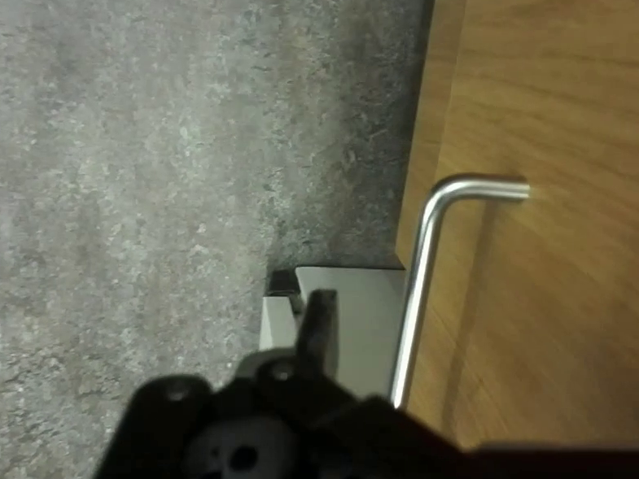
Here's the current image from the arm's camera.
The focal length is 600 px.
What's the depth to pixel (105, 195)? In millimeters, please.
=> The depth is 950 mm.
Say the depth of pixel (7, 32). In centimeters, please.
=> 85.6 cm.
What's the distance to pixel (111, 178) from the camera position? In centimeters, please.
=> About 94.3 cm.
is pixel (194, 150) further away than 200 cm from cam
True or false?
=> False.
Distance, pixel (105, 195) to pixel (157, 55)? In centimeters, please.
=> About 22.8 cm apart.
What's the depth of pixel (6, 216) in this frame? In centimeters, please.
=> The depth is 94.4 cm.
